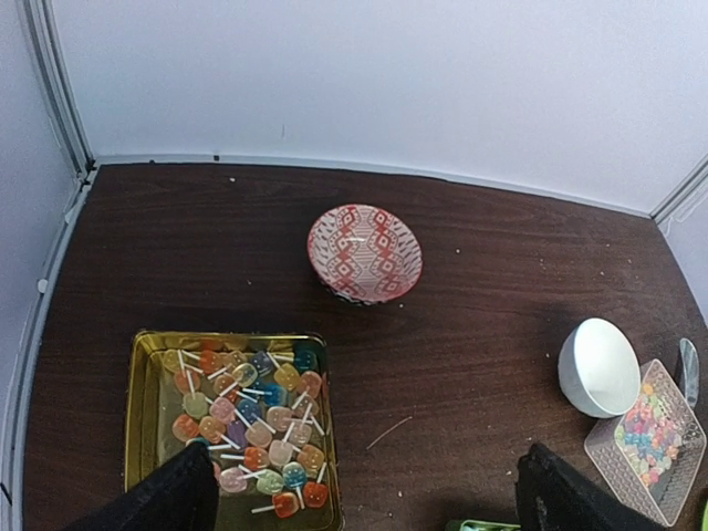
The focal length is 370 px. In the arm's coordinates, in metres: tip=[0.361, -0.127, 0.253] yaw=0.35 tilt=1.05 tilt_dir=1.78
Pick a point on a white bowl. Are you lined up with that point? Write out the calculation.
White bowl: at (599, 365)
Going straight down, the gripper lands at: (302, 490)
Error right in the picture: about 0.353 m
Error up in the picture: about 0.128 m
Picture right, in the arm's axes = (cos(yaw), sin(yaw)) = (cos(0.35), sin(0.35)) = (0.939, 0.343)
Picture up, in the arm's axes = (-sin(yaw), cos(yaw)) = (-0.343, 0.939)
Move = error right * picture right + error up * picture up = 0.353 * (0.939, 0.343) + 0.128 * (-0.343, 0.939) = (0.288, 0.241) m
Goal = tip + move = (0.361, -0.127) + (0.288, 0.241) = (0.649, 0.114) m
Distance to move = sqrt(0.288^2 + 0.241^2) = 0.376 m
Lined up (within 0.02 m)? 0.376 >= 0.02, so no
